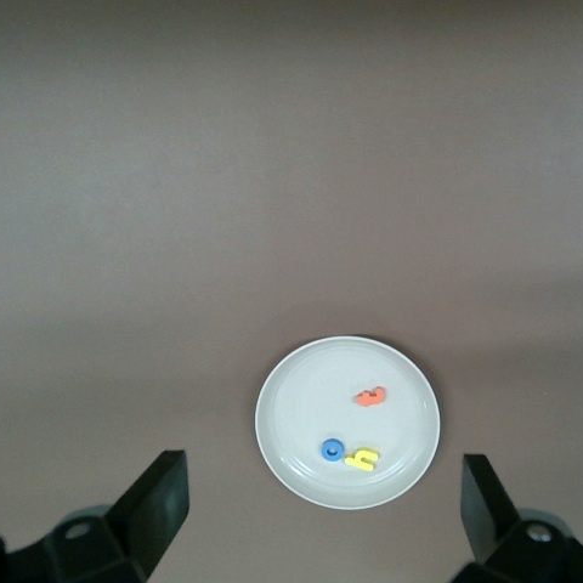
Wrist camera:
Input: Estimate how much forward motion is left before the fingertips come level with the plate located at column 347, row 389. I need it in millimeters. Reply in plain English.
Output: In the pointing direction, the distance still to close between the jaws and the plate located at column 347, row 389 is 348 mm.
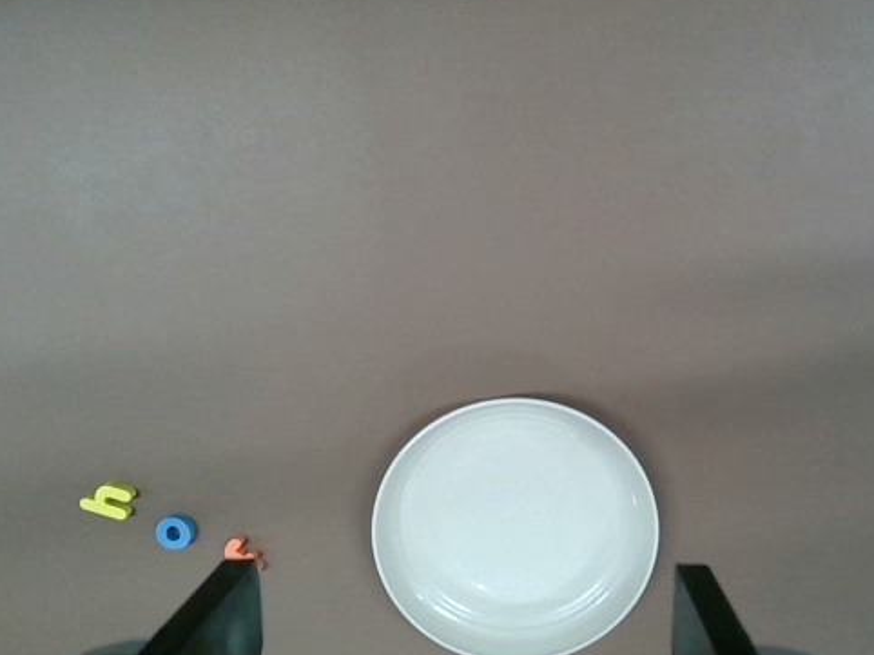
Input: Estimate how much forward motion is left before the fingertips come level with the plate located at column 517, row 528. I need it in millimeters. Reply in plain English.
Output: In the pointing direction, the distance still to close between the jaws and the plate located at column 517, row 528 is 330 mm.
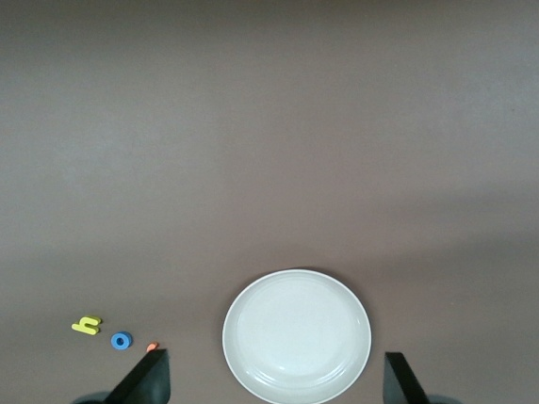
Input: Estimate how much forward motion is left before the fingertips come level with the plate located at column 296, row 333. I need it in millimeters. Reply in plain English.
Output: In the pointing direction, the distance still to close between the jaws and the plate located at column 296, row 333 is 331 mm.
